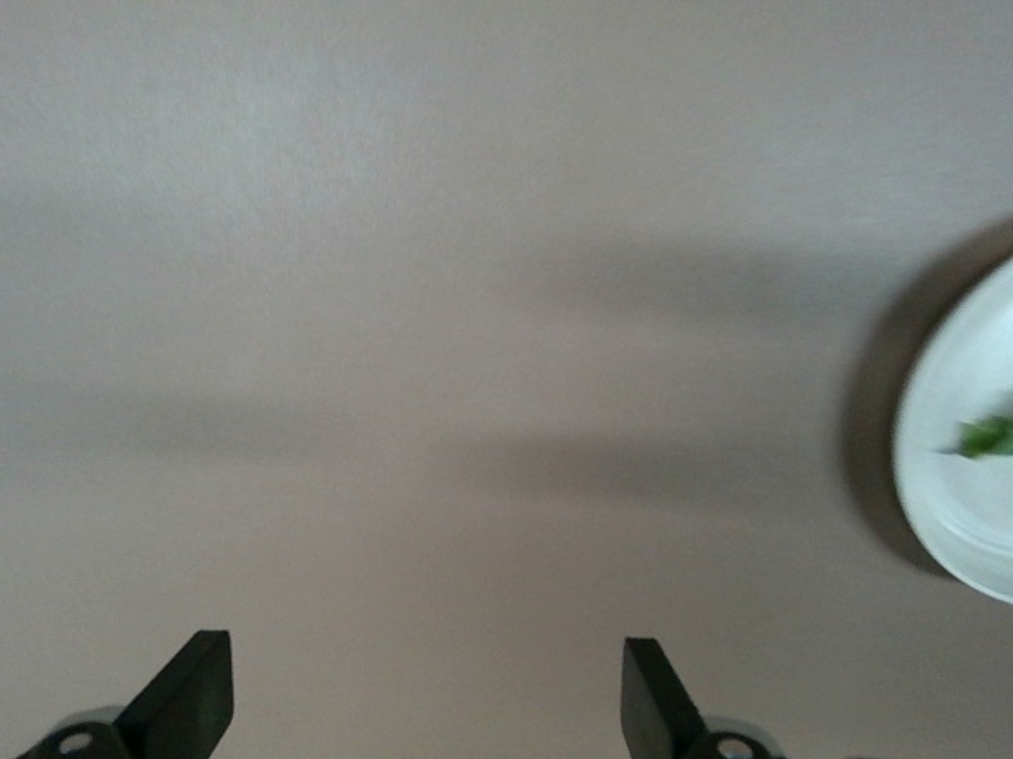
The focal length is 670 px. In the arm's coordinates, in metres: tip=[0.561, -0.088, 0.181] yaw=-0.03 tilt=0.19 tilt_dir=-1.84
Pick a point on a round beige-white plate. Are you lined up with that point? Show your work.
Round beige-white plate: at (957, 497)
Going straight down, the gripper lands at: (465, 441)
Gap right in the image ≈ 0.248 m
Gap up in the image ≈ -0.030 m
Image right, in the arm's axes = (cos(yaw), sin(yaw)) = (cos(-0.03), sin(-0.03)) = (1.000, -0.030)
Image up, in the arm's axes = (-sin(yaw), cos(yaw)) = (0.030, 1.000)
Move = gap right × image right + gap up × image up = 0.248 × (1.000, -0.030) + (-0.030) × (0.030, 1.000) = (0.247, -0.037) m
Target = tip + move = (0.561, -0.088) + (0.247, -0.037) = (0.808, -0.125) m
Length of the move = √(0.247² + (-0.037)²) = 0.250 m
Lined up (within 0.02 m)? 0.250 ≥ 0.02, so no
